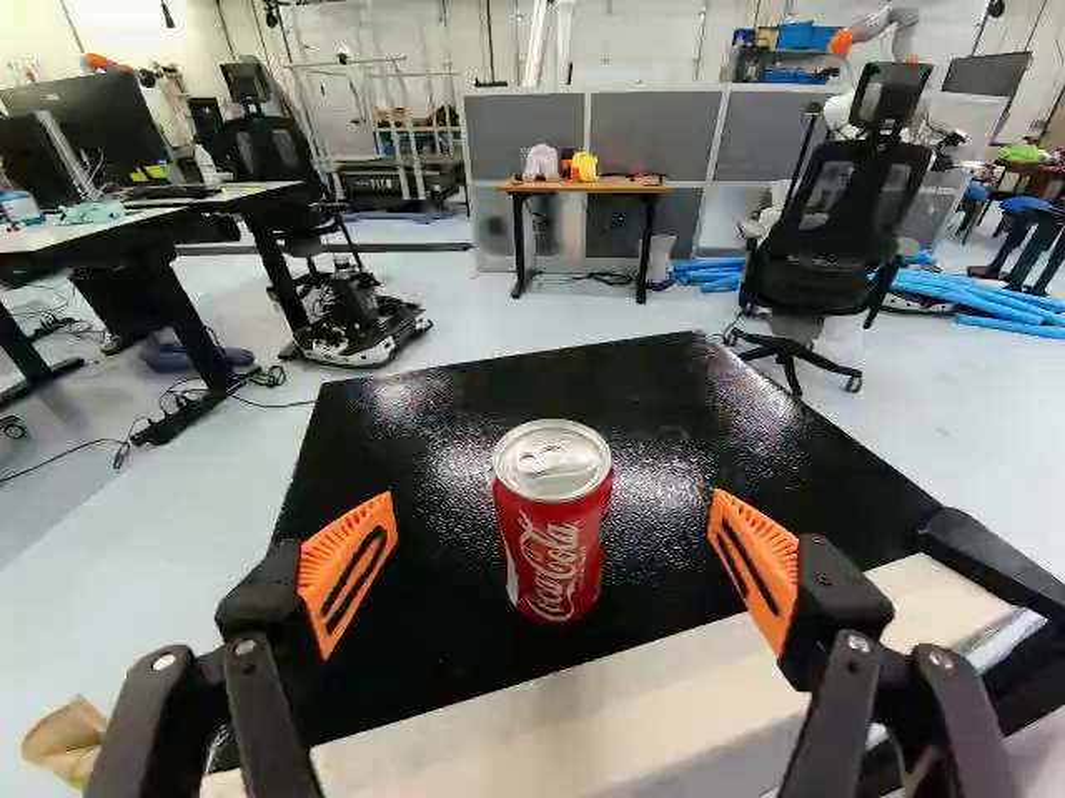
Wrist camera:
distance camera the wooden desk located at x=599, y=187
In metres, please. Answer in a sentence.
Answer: The distance from the camera to the wooden desk located at x=599, y=187 comes out to 2.3 m.
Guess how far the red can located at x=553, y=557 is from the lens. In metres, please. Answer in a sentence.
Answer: The camera sees the red can located at x=553, y=557 at a depth of 0.2 m.
